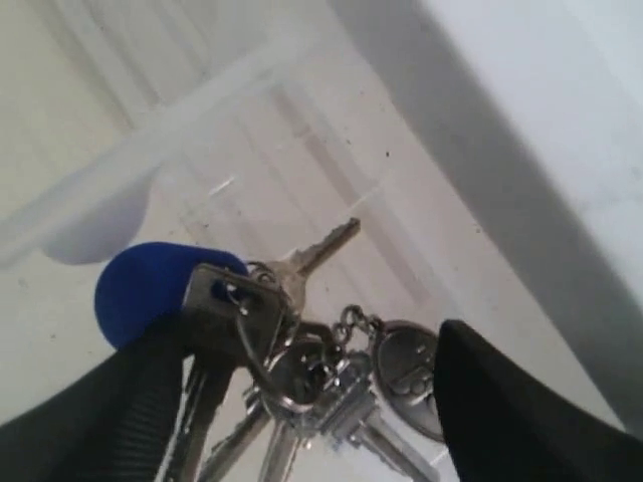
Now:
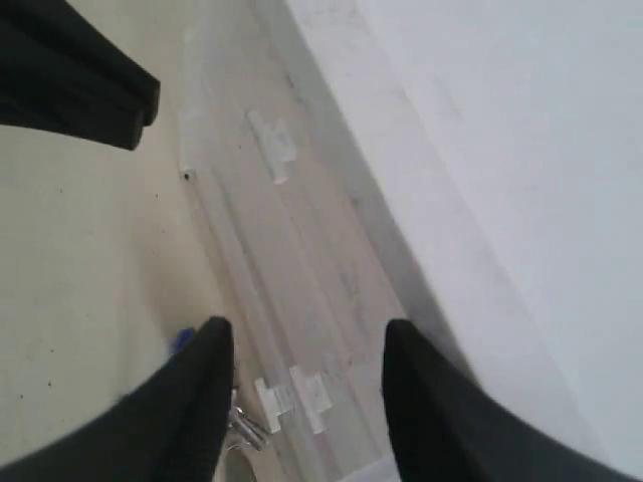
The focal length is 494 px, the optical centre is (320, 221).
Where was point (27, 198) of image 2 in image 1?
out of view
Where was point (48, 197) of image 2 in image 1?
out of view
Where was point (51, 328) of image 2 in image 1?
out of view
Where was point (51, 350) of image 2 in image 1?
out of view
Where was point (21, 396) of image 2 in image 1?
out of view
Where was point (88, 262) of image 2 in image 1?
out of view
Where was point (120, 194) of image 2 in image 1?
out of view
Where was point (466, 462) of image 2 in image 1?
on the gripper
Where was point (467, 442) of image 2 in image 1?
on the gripper
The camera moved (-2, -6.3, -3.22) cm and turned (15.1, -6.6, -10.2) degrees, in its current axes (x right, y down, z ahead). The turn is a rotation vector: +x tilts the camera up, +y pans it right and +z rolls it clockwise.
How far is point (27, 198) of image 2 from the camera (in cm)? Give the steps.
Match in image 1: out of view, so can't triangulate
Depth by eye ~ 31.5 cm
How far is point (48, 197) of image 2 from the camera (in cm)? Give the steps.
Match in image 1: out of view, so can't triangulate
Depth by eye ~ 31.8 cm
